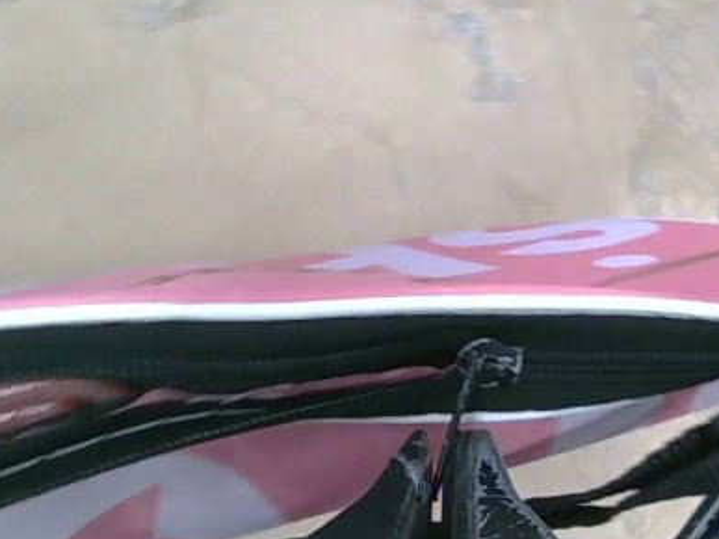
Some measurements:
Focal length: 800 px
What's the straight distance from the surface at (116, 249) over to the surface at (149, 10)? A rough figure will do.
11 cm

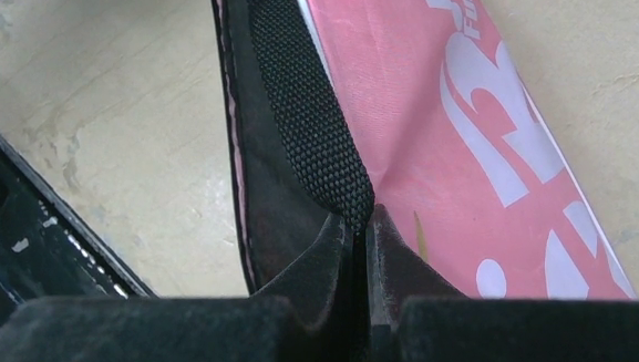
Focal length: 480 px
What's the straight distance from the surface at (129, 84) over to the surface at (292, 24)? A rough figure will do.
25 cm

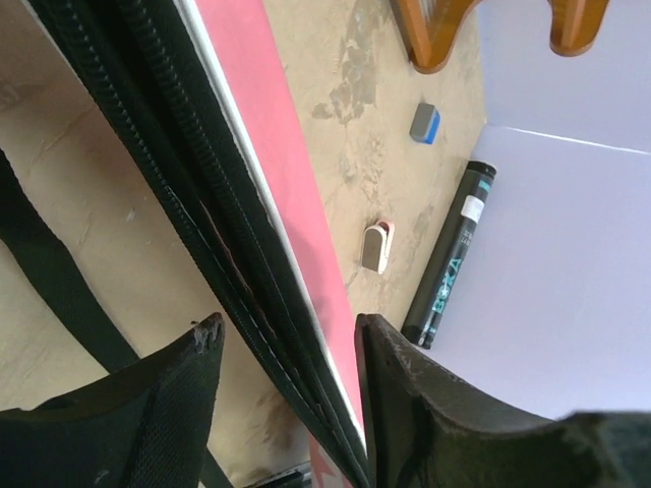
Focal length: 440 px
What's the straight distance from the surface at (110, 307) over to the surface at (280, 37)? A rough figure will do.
21 cm

